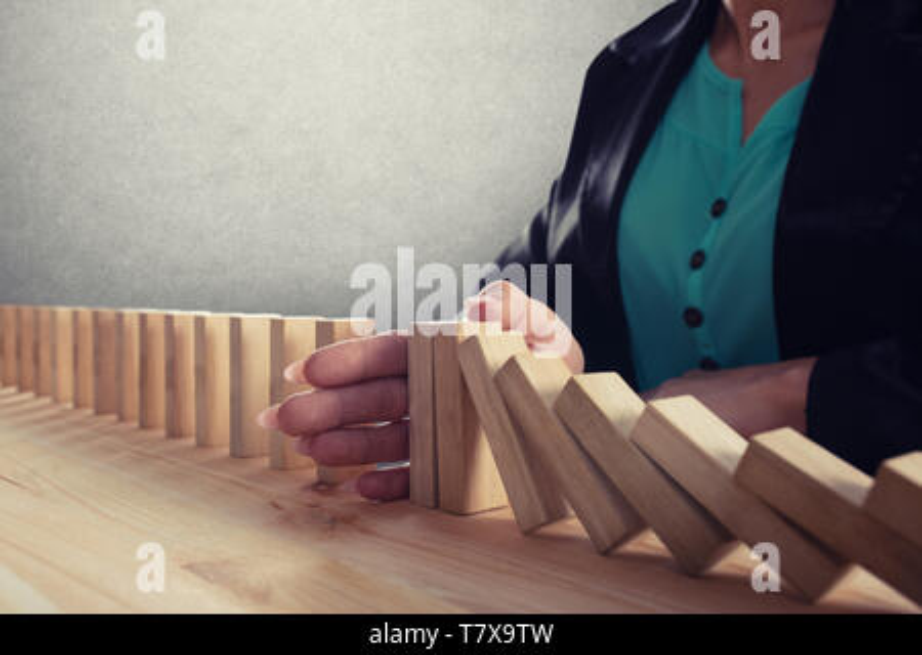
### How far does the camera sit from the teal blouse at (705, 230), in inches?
39

